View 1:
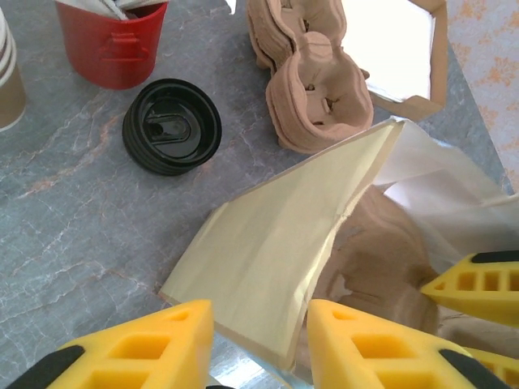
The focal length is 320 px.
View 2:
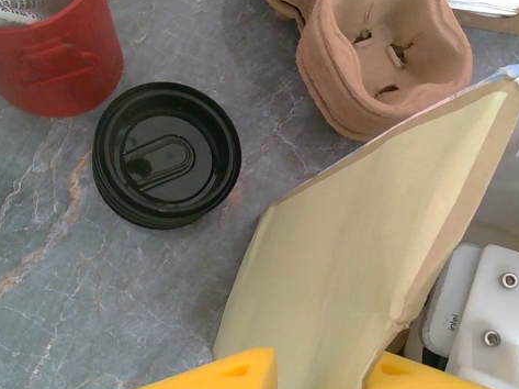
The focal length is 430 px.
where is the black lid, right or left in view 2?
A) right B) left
B
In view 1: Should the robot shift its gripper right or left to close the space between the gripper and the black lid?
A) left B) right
A
